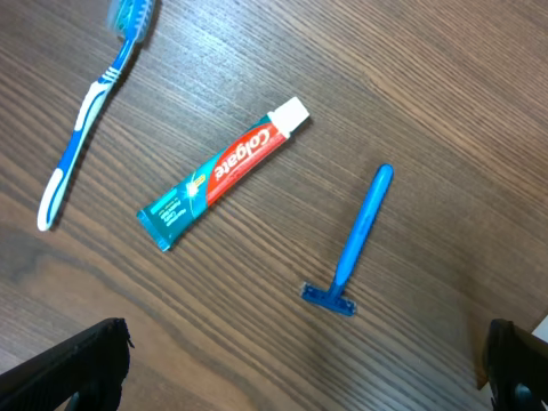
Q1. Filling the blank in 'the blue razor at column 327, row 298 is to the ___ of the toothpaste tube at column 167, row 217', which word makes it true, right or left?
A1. right

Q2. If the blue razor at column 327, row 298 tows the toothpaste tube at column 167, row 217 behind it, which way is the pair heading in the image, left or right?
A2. right

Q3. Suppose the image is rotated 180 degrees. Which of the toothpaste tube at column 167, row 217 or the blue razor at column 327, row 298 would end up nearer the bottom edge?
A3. the toothpaste tube

